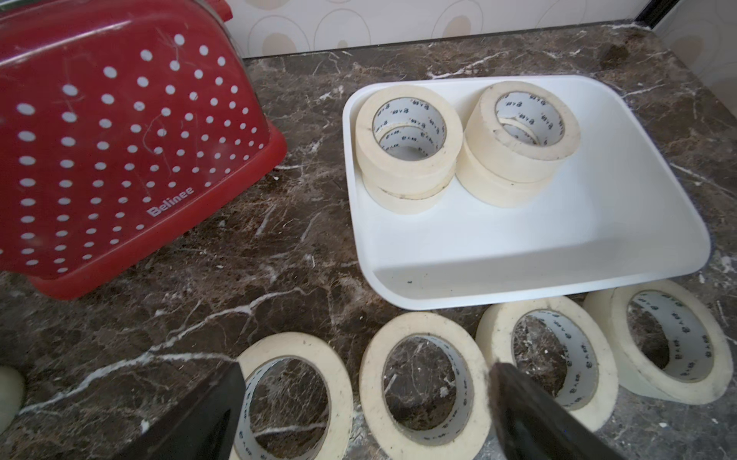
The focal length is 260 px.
Query: Please report the distance between the lens and point (140, 240). (in mm)
Result: 261
Query: Please report the distance between the lens and point (295, 287). (in mm)
Result: 285
Query: Please report the distance between the lens and point (408, 239). (in mm)
Result: 311
Query: Please report the distance between the lens and point (62, 39). (in mm)
Result: 149
